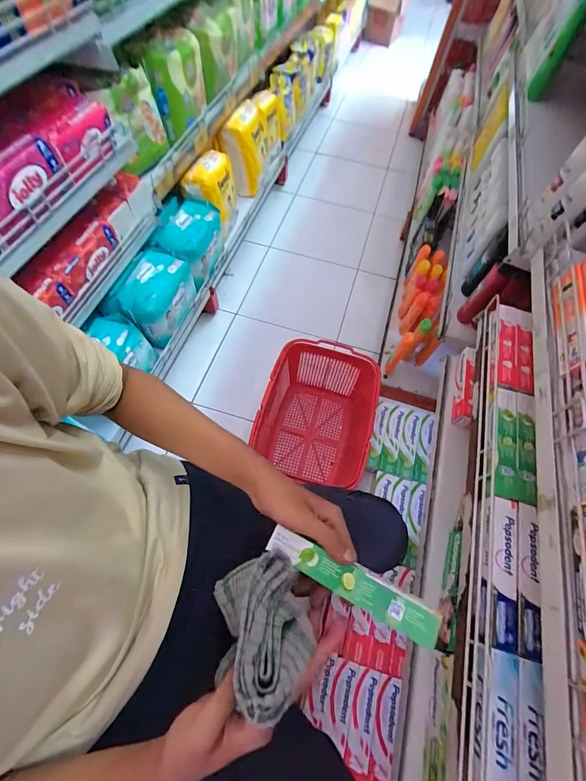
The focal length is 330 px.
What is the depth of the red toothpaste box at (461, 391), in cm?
68.6
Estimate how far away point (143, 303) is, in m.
0.869
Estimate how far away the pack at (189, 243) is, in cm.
102.9
